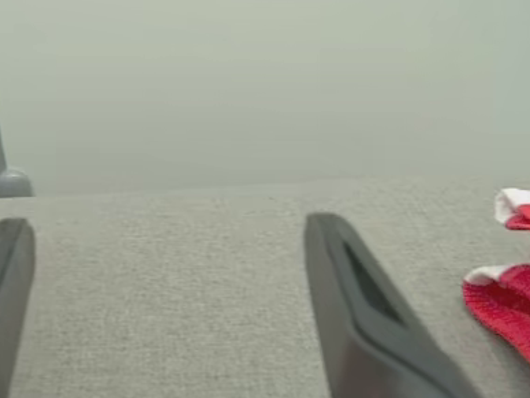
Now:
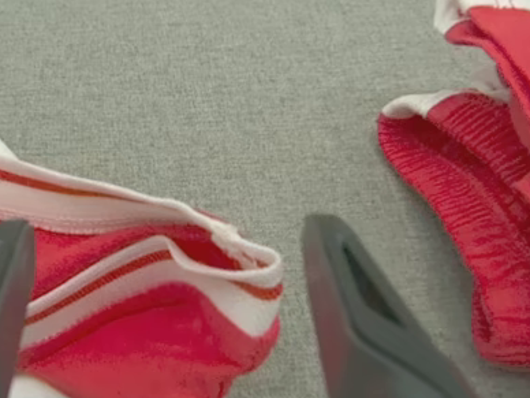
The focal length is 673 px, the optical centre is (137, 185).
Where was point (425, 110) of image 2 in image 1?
[496, 276]
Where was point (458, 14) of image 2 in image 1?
[511, 210]
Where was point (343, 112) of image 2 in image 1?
[435, 283]
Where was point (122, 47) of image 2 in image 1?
[262, 238]
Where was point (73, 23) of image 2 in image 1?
[222, 222]
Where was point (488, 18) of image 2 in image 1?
out of view
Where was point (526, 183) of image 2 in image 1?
out of view
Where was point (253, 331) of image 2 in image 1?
hidden
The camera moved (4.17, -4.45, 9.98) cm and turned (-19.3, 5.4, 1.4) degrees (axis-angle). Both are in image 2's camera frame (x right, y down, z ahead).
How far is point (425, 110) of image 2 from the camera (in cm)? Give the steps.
In image 1: (496, 276)
Lens distortion: small
With the camera's turn undone = (496, 276) rotated by (19.3, -5.4, -1.4) degrees = (421, 40)
Shift in y = 40 − 110 = -70 px
Pixels from centre = 40 − 185 = -145 px
Depth = (focal length × move down − pixels from centre × move ahead) / shift = (673 × (-4.45) − (-145) × 9.98) / (-70) = (-2994.85 − (-1447.1)) / (-70) = -1547.75 / (-70) = 22.1 cm
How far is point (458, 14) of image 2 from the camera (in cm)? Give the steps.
In image 1: (511, 210)
Lens distortion: small
With the camera's turn undone = (511, 210) rotated by (19.3, -5.4, -1.4) degrees = (444, -27)
Shift in y = -27 − 14 = -41 px
Pixels from centre = -27 − 185 = -212 px
Depth = (focal length × move down − pixels from centre × move ahead) / shift = (673 × (-4.45) − (-212) × 9.98) / (-41) = (-2994.85 − (-2115.76)) / (-41) = -879.09 / (-41) = 21.4 cm
